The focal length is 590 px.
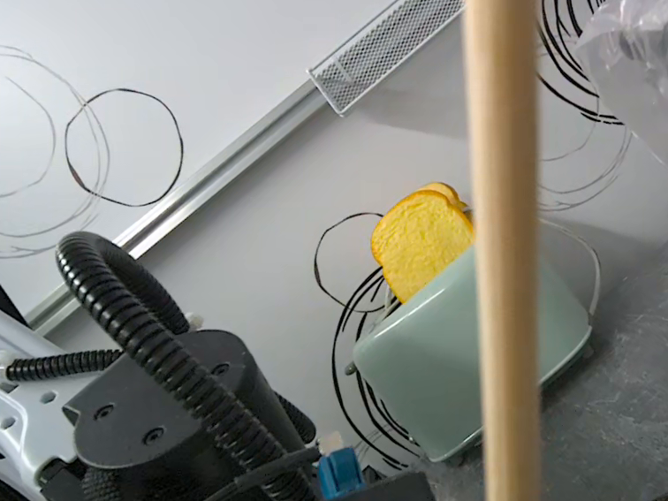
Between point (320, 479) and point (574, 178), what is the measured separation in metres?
0.66

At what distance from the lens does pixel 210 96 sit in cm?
73.8

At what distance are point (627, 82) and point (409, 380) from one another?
410 mm

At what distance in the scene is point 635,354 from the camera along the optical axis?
1.717 feet

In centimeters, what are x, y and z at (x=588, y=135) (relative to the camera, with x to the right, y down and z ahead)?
(32.5, -14.0, 71.6)

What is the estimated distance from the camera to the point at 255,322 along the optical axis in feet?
2.54

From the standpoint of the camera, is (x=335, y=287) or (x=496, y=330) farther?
(x=335, y=287)

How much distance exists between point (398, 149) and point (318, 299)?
0.20 m

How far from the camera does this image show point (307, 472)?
0.17 meters

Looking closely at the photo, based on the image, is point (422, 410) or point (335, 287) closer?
point (422, 410)

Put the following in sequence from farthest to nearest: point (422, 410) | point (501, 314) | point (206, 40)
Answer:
point (206, 40) > point (422, 410) > point (501, 314)

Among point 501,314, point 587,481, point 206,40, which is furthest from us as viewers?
point 206,40

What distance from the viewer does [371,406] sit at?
2.562 feet

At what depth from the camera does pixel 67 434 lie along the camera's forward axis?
0.32m

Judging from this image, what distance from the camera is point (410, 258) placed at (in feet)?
2.06

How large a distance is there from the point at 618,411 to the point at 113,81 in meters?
0.62

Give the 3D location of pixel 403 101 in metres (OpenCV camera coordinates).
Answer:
(0.088, -0.167, 0.730)

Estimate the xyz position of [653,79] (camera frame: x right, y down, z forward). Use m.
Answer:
(0.122, -0.063, 0.208)

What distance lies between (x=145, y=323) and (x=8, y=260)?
0.67 meters

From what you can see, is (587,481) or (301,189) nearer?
(587,481)

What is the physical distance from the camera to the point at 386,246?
2.096 feet

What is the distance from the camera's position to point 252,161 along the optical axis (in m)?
0.73

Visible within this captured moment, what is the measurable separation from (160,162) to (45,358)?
0.43m
